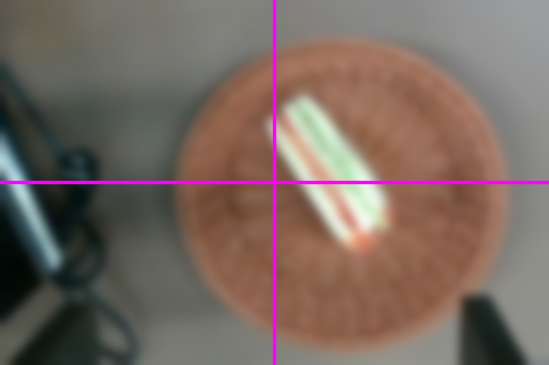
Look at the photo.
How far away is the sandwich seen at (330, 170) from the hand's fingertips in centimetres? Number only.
34.0
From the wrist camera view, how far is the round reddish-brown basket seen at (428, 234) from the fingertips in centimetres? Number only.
44.4
